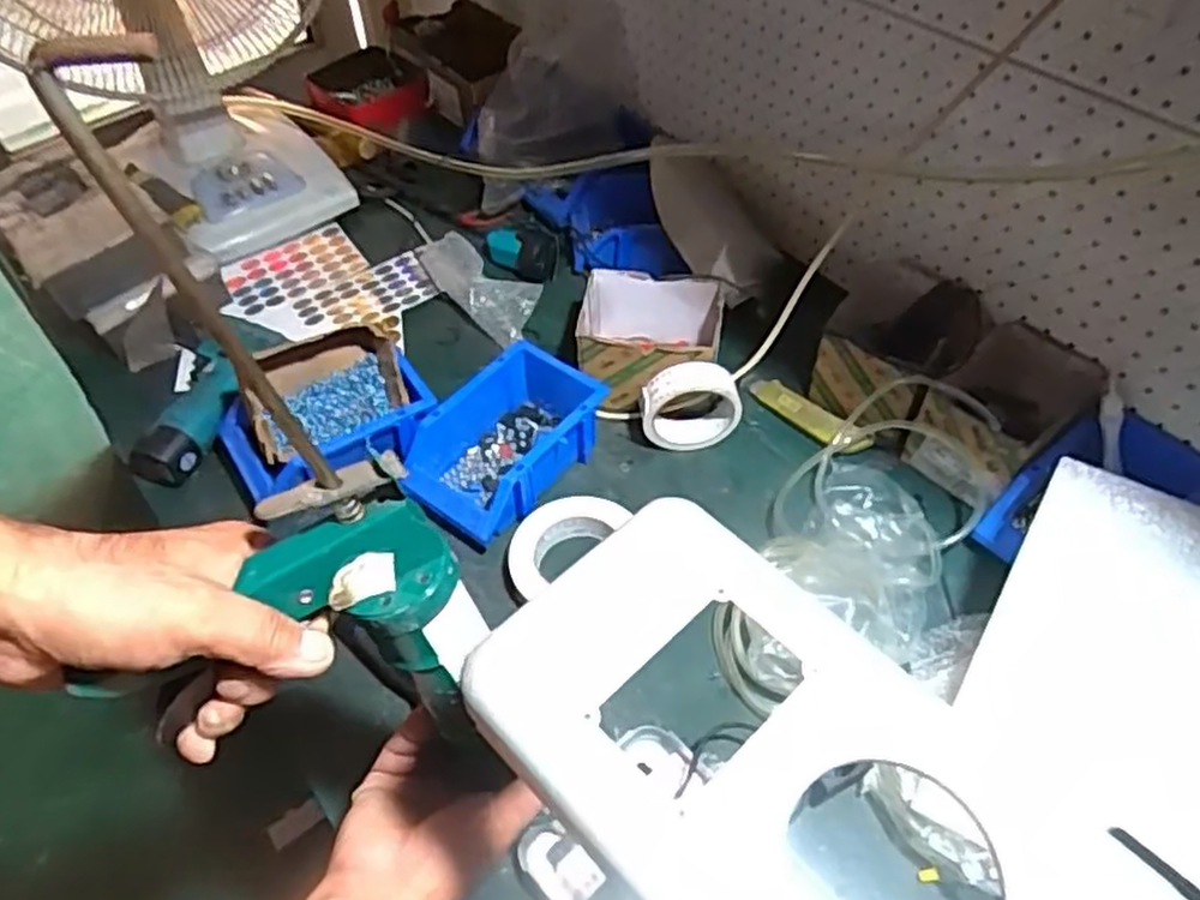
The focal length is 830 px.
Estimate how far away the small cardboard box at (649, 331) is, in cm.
85.5
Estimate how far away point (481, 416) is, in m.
0.76
